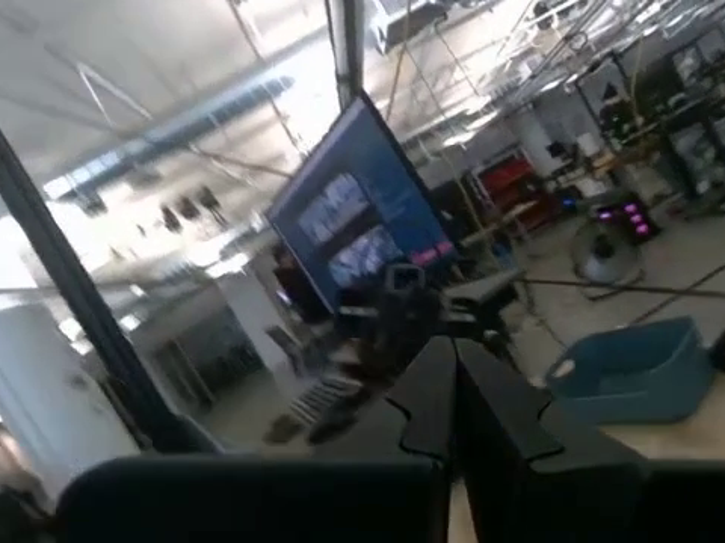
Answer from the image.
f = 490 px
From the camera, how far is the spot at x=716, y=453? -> Approximately 48 cm.
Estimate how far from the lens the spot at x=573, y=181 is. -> Approximately 508 cm.
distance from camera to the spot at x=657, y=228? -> Approximately 463 cm.
